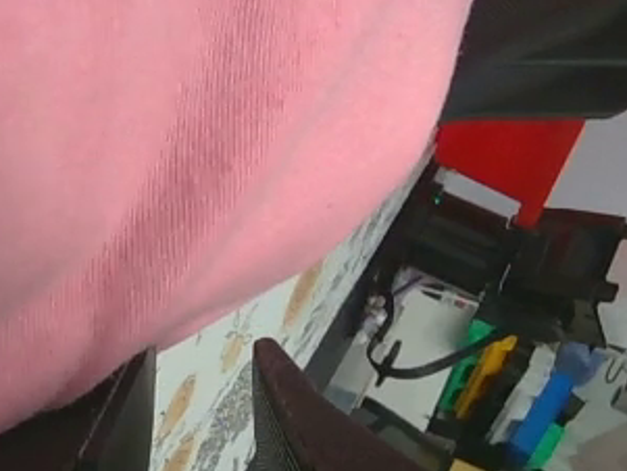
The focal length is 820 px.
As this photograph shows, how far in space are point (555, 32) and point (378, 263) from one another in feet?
1.085

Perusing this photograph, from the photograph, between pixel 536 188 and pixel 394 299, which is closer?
pixel 536 188

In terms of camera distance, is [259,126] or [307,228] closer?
[259,126]

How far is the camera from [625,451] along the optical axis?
120.2cm

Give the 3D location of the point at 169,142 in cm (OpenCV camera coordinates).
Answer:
(-1.8, -1.2, 10.1)

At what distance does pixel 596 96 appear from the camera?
0.252m

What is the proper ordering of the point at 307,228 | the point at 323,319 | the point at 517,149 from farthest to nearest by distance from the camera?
1. the point at 517,149
2. the point at 323,319
3. the point at 307,228

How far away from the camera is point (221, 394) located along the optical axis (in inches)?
10.39

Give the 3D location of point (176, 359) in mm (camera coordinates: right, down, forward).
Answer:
(-34, 30, 198)

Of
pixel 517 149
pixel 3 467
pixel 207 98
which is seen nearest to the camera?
pixel 3 467

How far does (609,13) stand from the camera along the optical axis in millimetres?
210

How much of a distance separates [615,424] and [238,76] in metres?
1.201

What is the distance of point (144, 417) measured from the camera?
0.119 metres

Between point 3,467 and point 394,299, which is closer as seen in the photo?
point 3,467

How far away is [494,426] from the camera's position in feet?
11.307

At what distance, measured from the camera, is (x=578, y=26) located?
21.3cm

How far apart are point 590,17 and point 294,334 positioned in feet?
0.620

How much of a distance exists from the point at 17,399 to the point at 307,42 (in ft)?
0.197

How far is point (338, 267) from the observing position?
0.394 meters

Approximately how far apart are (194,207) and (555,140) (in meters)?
0.435

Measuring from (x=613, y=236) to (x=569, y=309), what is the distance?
5.5 centimetres

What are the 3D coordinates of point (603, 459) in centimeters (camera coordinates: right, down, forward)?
(41.4, 32.4, 123.6)

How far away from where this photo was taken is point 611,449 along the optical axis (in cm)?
122.4
